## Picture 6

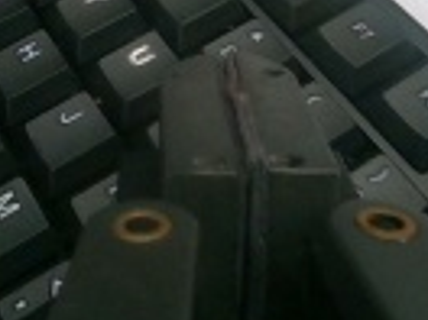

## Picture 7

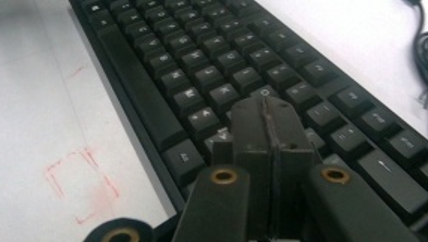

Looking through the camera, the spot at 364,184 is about 7 cm away.
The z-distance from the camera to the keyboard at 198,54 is 21 cm.
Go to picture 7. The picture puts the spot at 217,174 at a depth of 7 cm.
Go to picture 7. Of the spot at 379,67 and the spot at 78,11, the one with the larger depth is the spot at 78,11.
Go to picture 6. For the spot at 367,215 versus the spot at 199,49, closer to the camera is the spot at 367,215.
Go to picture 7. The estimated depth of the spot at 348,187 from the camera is 7 cm.
